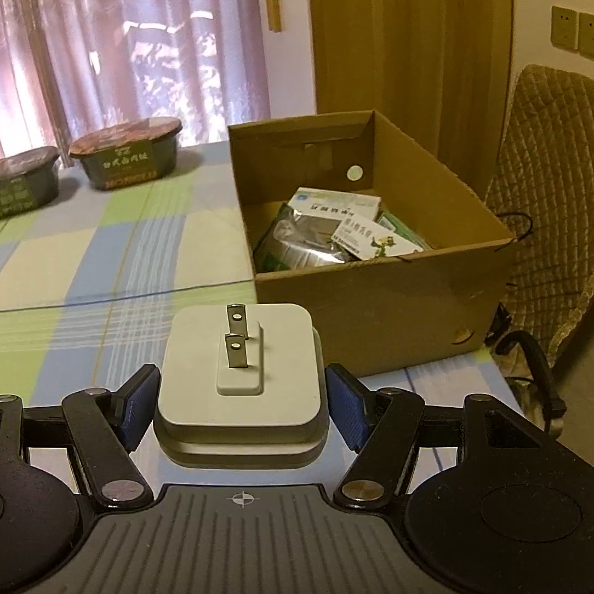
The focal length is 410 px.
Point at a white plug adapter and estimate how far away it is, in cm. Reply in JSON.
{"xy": [241, 398], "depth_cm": 11.7}
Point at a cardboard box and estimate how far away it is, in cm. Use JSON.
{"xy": [381, 314], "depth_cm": 30.0}
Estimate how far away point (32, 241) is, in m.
0.615
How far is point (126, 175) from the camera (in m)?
0.700
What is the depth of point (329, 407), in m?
0.119
